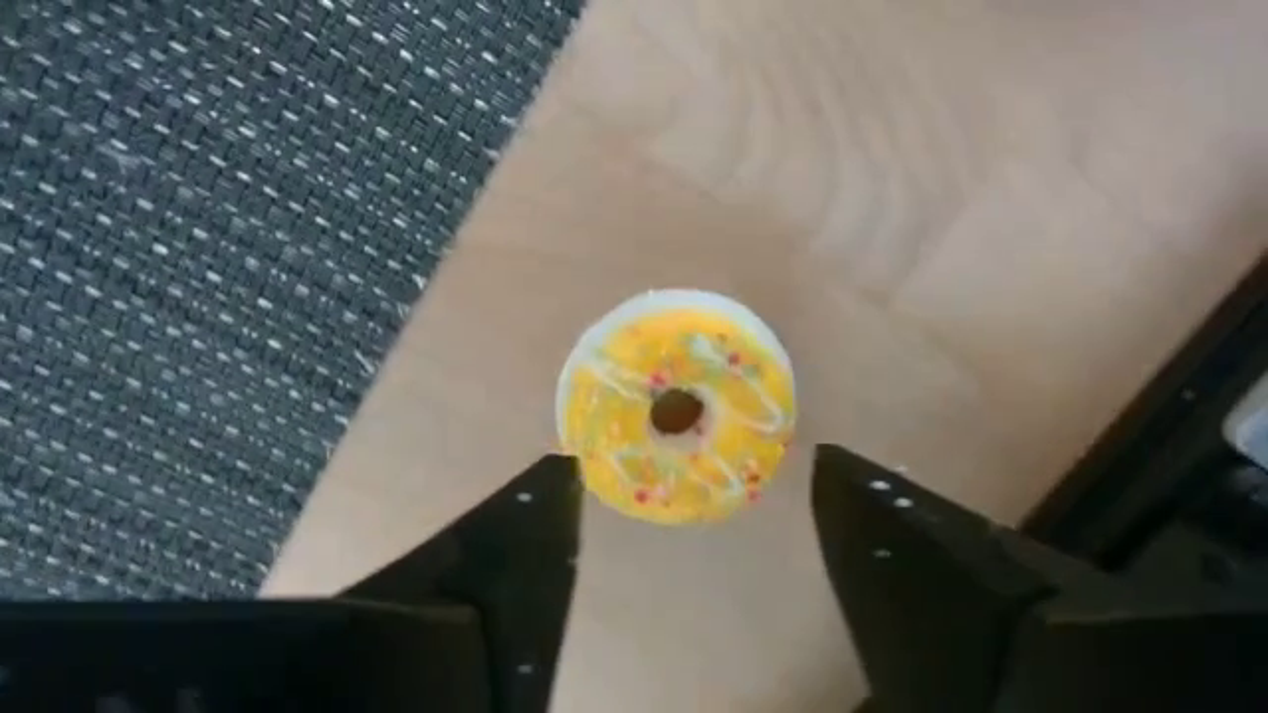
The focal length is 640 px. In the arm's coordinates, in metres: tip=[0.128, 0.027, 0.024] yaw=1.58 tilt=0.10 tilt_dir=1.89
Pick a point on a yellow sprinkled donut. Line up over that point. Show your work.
Yellow sprinkled donut: pixel (676, 397)
Spot straight below the gripper: (677, 413)
Gap right in the image: about 0.000 m
Gap up in the image: about 0.004 m
Image right, in the arm's axes = (cos(yaw), sin(yaw)) = (cos(1.58), sin(1.58)) = (-0.009, 1.000)
Image up, in the arm's axes = (-sin(yaw), cos(yaw)) = (-1.000, -0.009)
Move = gap right * image right + gap up * image up = 0.000 * (-0.009, 1.000) + 0.004 * (-1.000, -0.009) = (-0.004, 0.000) m
Goal = tip + move = (0.128, 0.027) + (-0.004, 0.000) = (0.124, 0.027) m
Length of the move = sqrt((-0.004)^2 + 0.000^2) = 0.004 m
Lined up before moving (within 0.02 m)? 0.004 < 0.02, so yes
